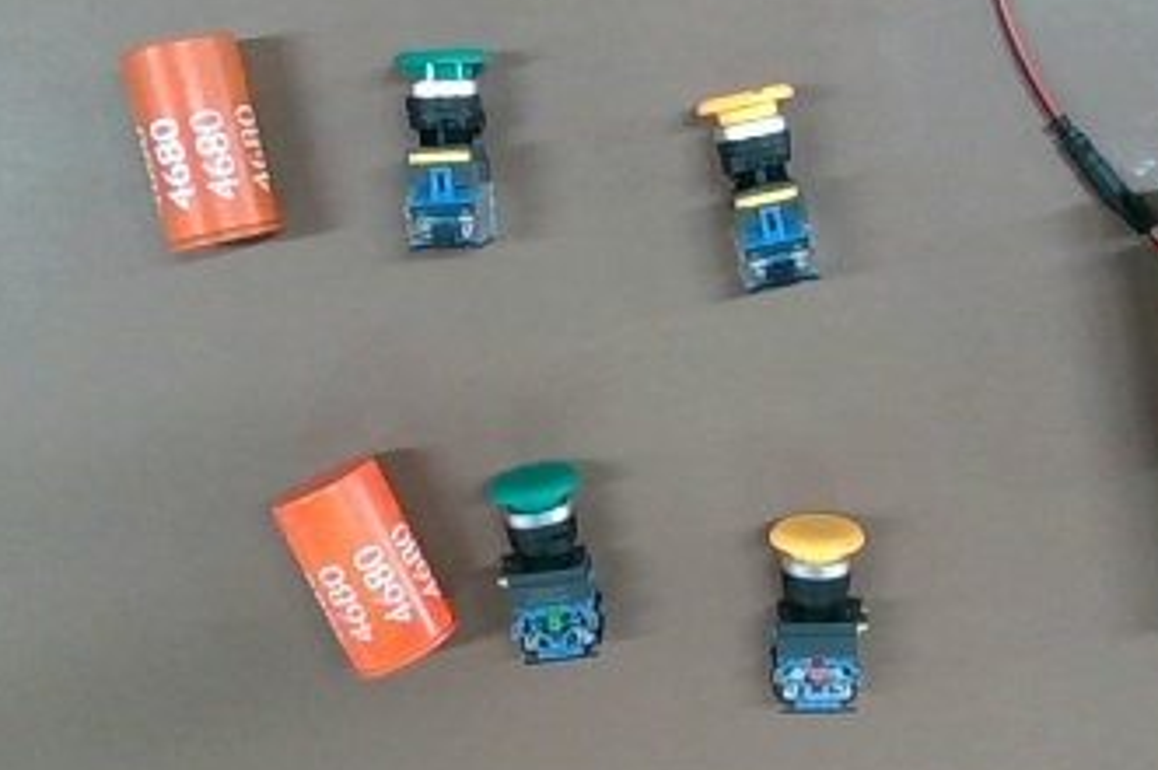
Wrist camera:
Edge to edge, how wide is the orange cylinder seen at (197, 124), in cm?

Looks like 4.5 cm.

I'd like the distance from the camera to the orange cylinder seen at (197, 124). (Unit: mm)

Depth: 520 mm.

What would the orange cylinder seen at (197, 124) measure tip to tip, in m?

Roughly 0.079 m at its longest.

